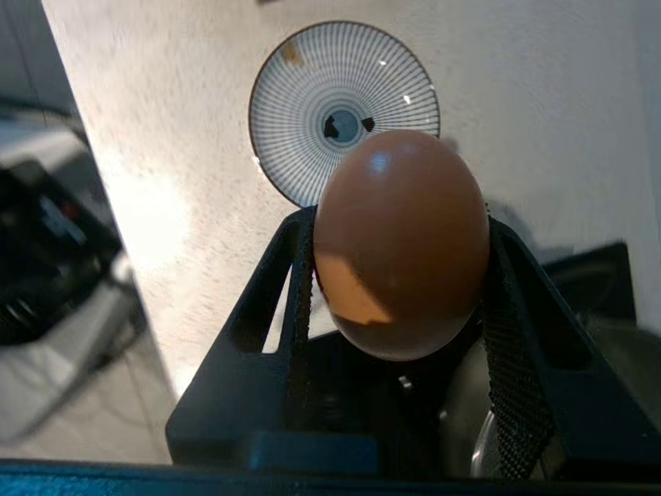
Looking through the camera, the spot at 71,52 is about 15 inches away.
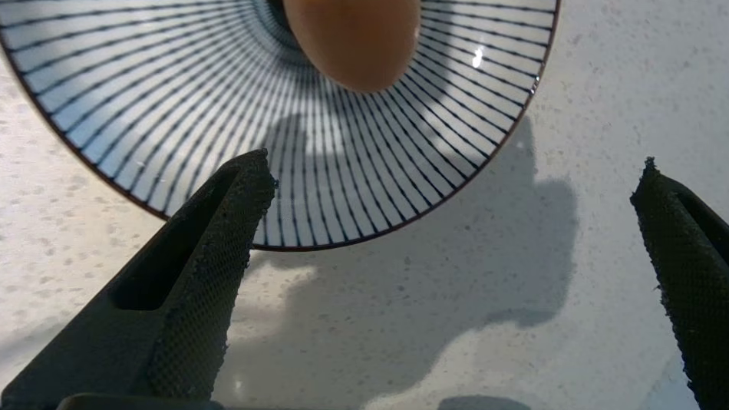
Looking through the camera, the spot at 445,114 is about 8 inches away.
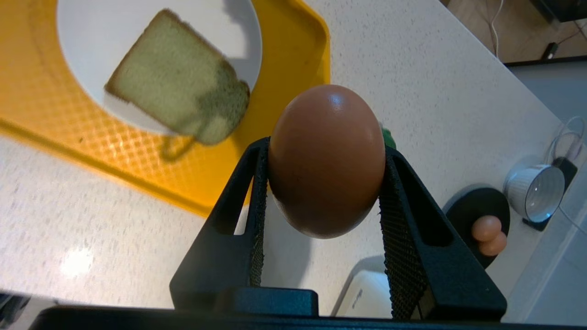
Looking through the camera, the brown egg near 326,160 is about 4 inches away.
